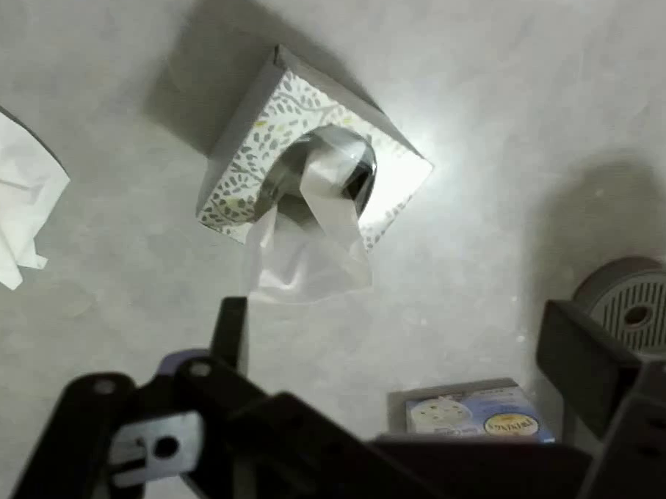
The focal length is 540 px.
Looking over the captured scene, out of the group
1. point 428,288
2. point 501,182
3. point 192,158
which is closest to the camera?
point 192,158

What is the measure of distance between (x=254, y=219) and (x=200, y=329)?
0.230 meters

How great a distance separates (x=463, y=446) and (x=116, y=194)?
43.8 centimetres

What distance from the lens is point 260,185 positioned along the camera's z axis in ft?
1.114

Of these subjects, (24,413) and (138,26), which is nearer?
(138,26)

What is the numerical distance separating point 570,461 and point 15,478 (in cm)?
70.5

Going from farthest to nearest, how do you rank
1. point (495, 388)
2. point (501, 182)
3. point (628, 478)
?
point (495, 388) > point (501, 182) > point (628, 478)

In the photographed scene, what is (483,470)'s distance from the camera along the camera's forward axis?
0.090 metres

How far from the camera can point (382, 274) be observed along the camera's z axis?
533 mm

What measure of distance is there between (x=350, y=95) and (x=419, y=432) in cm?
35.0

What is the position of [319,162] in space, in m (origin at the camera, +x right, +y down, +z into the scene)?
(-0.009, -0.054, 0.335)

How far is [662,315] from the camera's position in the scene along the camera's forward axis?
553mm

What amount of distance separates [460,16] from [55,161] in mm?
353

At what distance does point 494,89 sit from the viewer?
466 millimetres

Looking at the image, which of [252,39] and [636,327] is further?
[636,327]

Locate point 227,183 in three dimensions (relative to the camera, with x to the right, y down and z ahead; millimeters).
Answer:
(-67, -42, 337)

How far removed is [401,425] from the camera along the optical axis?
0.627 m

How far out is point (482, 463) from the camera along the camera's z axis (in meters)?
0.092

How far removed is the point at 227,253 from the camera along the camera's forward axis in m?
0.506

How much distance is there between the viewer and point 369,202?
1.178 feet

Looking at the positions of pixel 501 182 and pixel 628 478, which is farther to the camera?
pixel 501 182

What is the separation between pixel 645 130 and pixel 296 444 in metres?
0.513

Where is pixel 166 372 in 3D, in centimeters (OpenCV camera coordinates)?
(-3.8, 2.8, 11.9)
